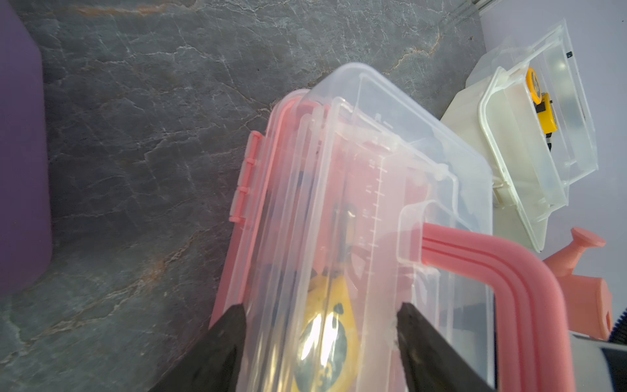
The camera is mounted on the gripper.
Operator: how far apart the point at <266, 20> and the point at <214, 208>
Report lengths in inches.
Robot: 7.0 in
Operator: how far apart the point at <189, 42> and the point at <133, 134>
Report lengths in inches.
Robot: 3.3 in
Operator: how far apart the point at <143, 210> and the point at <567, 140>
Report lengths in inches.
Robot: 25.5 in
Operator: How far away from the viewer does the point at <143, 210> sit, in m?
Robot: 0.150 m
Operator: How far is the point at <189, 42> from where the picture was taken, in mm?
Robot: 177 mm
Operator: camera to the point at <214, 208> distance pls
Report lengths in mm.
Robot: 174 mm
